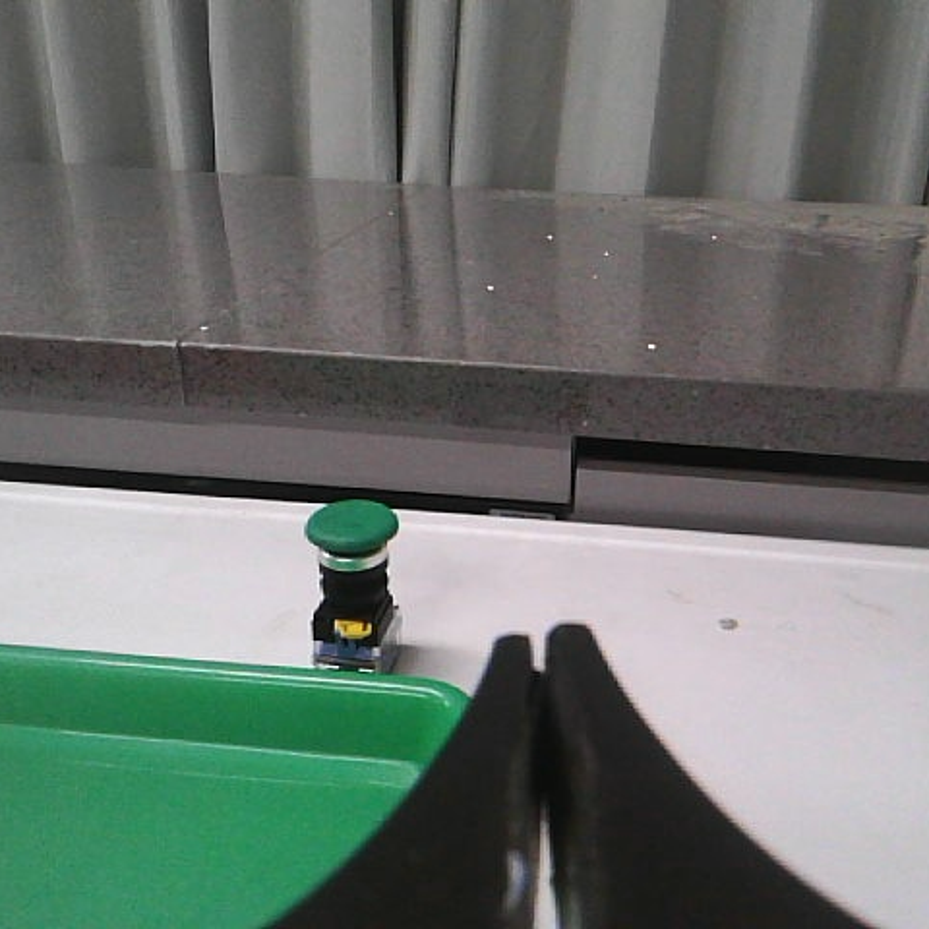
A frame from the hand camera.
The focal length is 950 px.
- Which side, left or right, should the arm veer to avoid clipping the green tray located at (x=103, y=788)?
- right
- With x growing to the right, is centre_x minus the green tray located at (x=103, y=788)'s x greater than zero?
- yes
